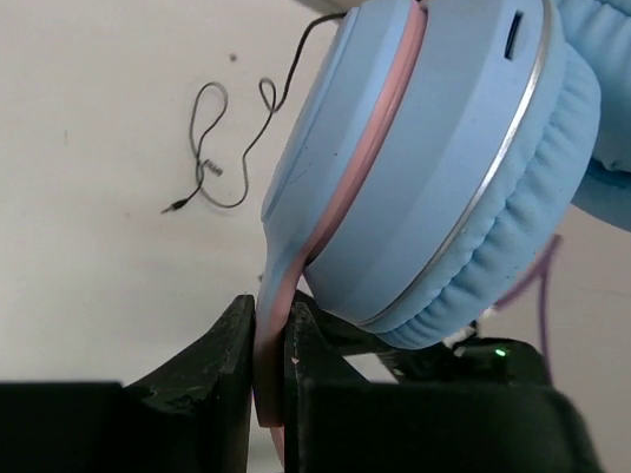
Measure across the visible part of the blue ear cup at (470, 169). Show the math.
True size: about 3.6 cm
Edge pixels: (389, 132), (563, 213)
Size in the image = sqrt((563 - 389)^2 + (213 - 132)^2) = 192 px
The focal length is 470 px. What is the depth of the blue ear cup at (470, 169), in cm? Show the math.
Distance from the camera = focal length * true size / size in the image = 470 * 3.6 / 192 = 8.8 cm
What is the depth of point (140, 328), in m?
0.504
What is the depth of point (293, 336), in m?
0.109
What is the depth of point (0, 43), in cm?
45.6
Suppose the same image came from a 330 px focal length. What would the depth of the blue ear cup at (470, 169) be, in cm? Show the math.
Distance from the camera = focal length * true size / size in the image = 330 * 3.6 / 192 = 6.2 cm
